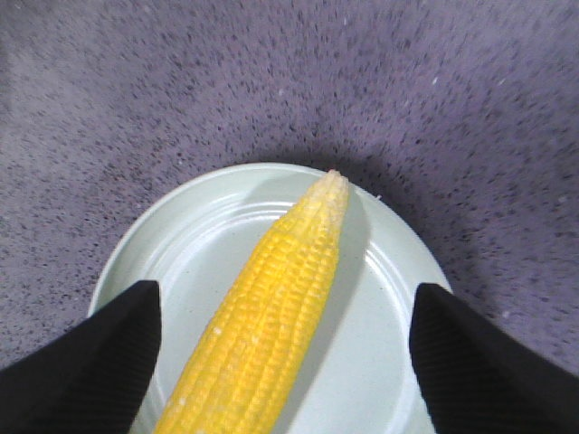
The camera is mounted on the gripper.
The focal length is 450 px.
[request] Can you measure the spot at (147, 204) to the spot at (266, 89), in mm? Number only.
[reply] 100
[request] What's the depth of the spot at (108, 22) in this frame, in mm? Number only.
[reply] 312
[request] What is the direct line distance between the spot at (465, 70) and the spot at (355, 203), in mm? Number only.
[reply] 94
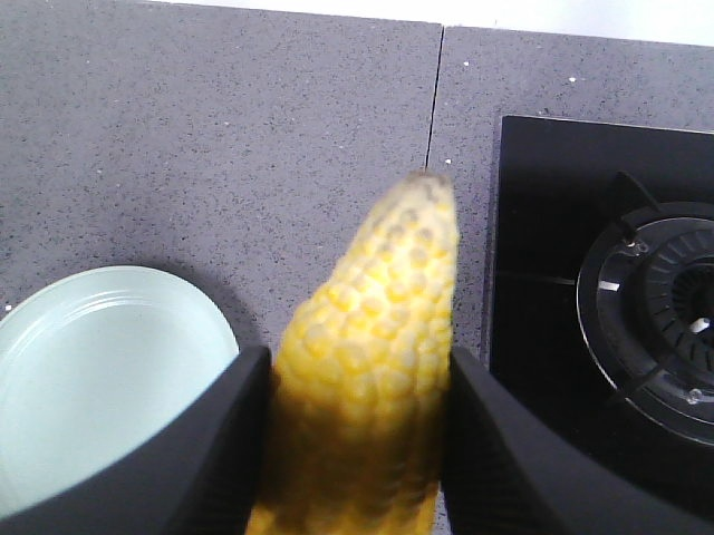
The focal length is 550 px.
[request] Can you measure the spot at (253, 476) to the spot at (13, 370), in mm? Number only.
[reply] 366
[request] What's the depth of the spot at (13, 370) in this frame, in mm? Number only.
[reply] 391
[request] What is the direct line distance between the spot at (19, 93) and the spot at (79, 501), in mm? Number only.
[reply] 579
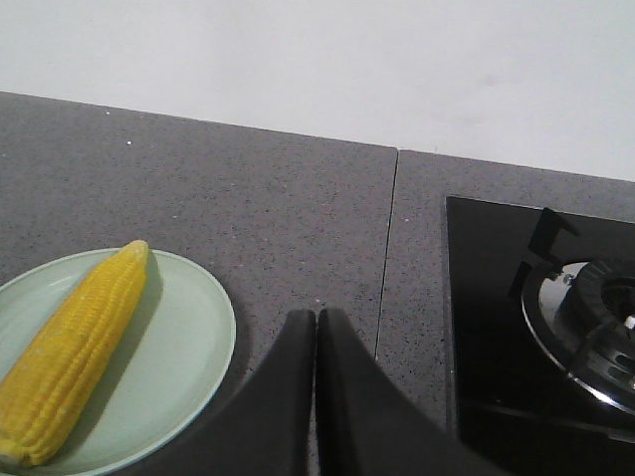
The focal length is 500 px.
[request] Can you measure the spot at (414, 387) to the spot at (624, 128), in mm? Number only.
[reply] 447
[request] What's the depth of the spot at (414, 387) in this frame, in mm? Number only.
[reply] 357
[request] What is the direct line distance between the spot at (534, 185) and the spot at (165, 328), in mm? Number only.
[reply] 454
